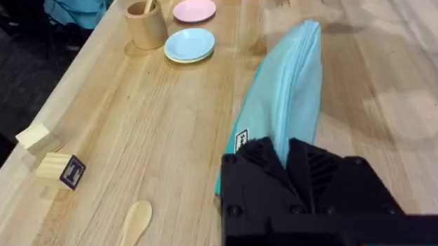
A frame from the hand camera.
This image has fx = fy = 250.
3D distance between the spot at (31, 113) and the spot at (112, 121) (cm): 159.4
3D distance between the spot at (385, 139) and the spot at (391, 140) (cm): 0.6
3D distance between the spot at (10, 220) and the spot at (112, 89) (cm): 19.5
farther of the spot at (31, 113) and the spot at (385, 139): spot at (31, 113)
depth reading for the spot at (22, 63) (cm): 187.0
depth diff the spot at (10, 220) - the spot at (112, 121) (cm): -7.2
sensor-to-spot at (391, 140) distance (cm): 28.4
